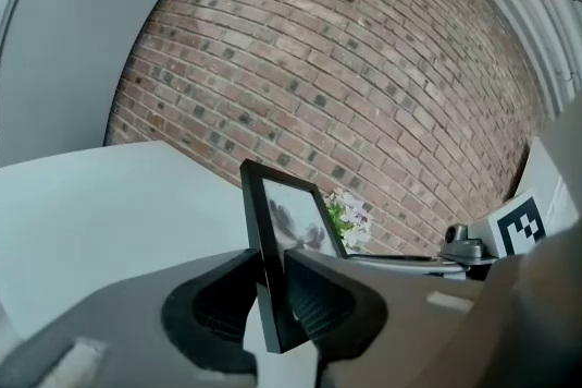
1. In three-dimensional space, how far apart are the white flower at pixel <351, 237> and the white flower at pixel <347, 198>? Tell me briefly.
It comes to 12.3 cm.
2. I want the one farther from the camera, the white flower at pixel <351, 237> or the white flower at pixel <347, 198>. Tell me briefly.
The farther one is the white flower at pixel <347, 198>.
